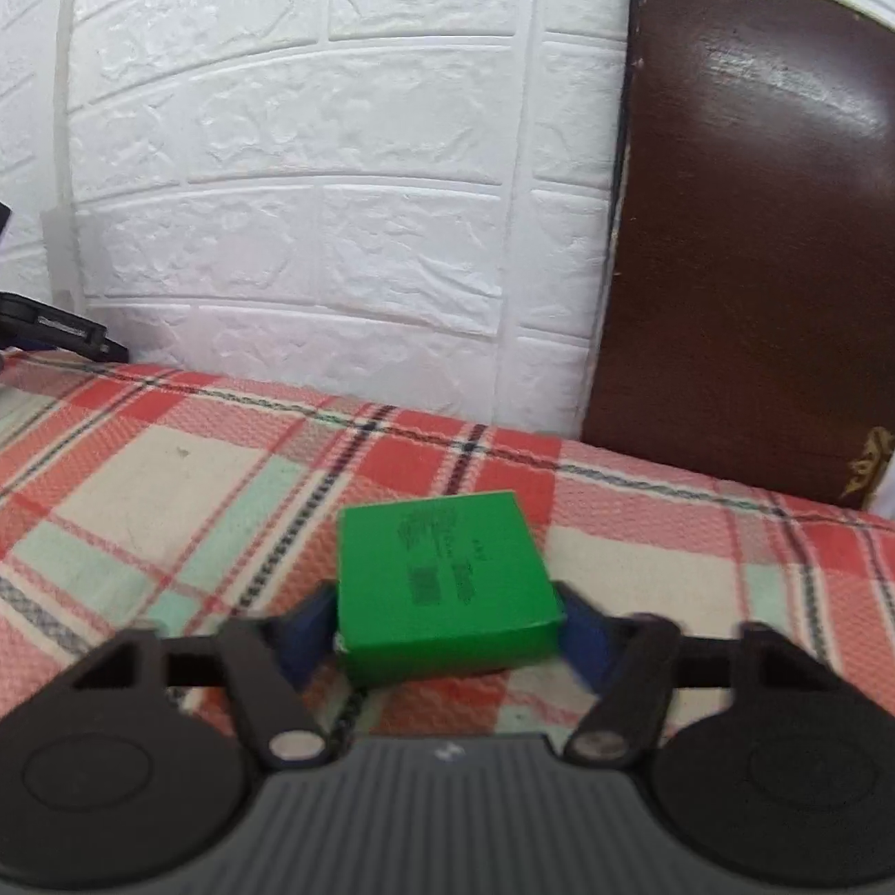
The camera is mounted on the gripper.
Of the plaid cloth seen at 112,537 and the green box seen at 444,582, which lies nearer to the camera?
Looks like the green box.
What's the depth to the brown board seen at 773,275, in centimeters?
That's 17.5 cm.
I'm wondering whether the green box seen at 444,582 is less wide than 3.8 cm.
No.
